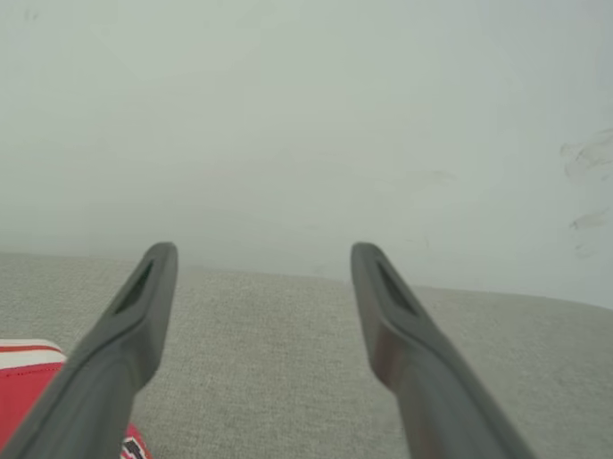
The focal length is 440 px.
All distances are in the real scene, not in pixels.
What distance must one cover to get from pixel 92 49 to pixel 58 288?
1.087ft

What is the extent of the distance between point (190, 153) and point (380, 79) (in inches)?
10.42

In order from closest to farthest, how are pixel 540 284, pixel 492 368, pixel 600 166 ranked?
pixel 492 368 → pixel 600 166 → pixel 540 284

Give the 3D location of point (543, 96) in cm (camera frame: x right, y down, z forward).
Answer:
(28.7, -16.2, 55.7)

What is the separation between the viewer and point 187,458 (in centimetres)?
23.4

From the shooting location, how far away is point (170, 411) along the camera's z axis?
10.28 inches

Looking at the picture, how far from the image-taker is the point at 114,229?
62.7 centimetres

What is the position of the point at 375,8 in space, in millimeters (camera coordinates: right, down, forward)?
(80, -260, 520)

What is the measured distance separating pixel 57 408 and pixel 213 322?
0.966 feet

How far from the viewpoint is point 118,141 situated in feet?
1.899

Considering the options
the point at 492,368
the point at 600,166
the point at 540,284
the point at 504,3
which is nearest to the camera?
the point at 492,368

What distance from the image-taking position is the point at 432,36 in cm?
53.1

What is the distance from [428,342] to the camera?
78 millimetres

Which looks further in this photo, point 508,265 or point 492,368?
point 508,265

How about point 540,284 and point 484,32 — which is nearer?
point 484,32

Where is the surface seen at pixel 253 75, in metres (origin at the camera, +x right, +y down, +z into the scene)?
(-0.067, -0.196, 0.547)

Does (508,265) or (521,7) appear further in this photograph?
(508,265)

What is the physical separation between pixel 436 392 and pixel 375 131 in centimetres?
52.8

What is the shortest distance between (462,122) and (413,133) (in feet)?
0.198

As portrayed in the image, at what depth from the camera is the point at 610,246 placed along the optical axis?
0.631 meters

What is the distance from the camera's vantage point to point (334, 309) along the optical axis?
1.288ft

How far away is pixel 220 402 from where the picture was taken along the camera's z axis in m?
0.273

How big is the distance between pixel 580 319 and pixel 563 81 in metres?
0.293
